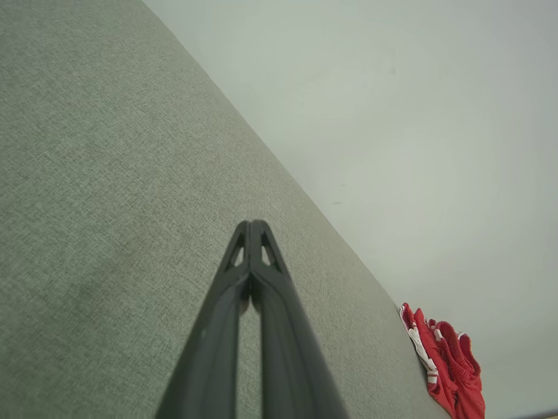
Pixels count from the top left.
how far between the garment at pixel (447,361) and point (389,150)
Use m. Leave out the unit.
0.392

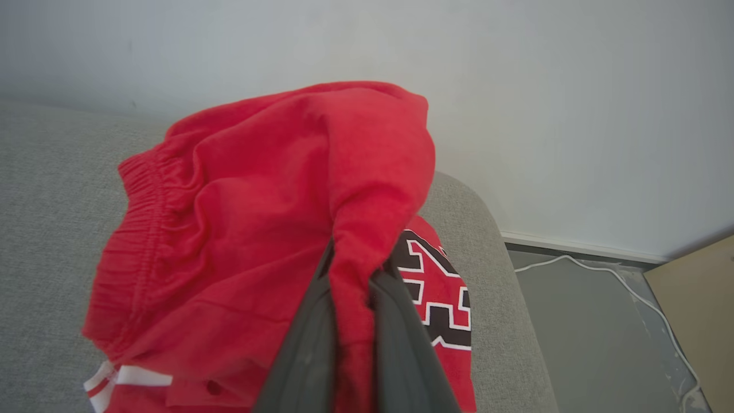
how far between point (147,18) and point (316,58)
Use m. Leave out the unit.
0.225

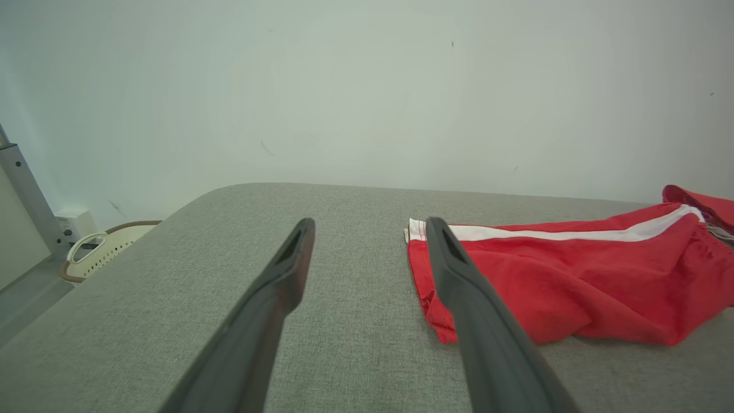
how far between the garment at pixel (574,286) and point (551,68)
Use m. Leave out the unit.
0.489

